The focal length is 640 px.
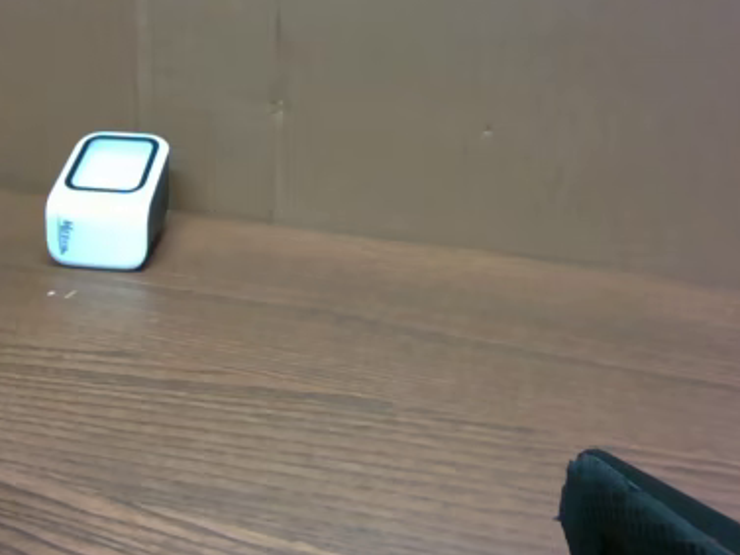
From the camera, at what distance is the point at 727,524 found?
7.8 cm

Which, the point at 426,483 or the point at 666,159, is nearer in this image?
the point at 426,483

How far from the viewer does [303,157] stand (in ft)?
2.020

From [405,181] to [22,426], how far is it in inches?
15.61

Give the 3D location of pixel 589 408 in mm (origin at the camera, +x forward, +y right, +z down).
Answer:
(434, 136, 82)

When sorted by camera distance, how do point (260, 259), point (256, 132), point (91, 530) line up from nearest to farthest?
1. point (91, 530)
2. point (260, 259)
3. point (256, 132)

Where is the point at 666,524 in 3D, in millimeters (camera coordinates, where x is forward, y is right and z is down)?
(80, 33, 28)

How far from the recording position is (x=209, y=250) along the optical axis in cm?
57.7

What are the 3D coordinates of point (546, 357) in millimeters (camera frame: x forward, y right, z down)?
(479, 122, 56)

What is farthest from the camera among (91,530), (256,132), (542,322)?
(256,132)

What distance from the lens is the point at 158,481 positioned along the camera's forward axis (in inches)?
12.89

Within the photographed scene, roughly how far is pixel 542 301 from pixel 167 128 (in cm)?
38.9

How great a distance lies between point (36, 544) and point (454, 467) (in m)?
0.220

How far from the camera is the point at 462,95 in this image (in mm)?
572

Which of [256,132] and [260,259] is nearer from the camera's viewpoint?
[260,259]

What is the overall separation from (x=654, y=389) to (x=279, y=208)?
36.1 cm

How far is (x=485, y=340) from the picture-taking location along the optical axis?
0.491 metres

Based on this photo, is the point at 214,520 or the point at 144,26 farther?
the point at 144,26

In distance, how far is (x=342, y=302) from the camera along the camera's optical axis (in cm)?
51.8

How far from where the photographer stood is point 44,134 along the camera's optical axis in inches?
25.22

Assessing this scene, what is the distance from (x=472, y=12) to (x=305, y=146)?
18.8 cm

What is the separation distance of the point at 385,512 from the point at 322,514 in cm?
3.2

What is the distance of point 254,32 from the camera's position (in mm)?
568
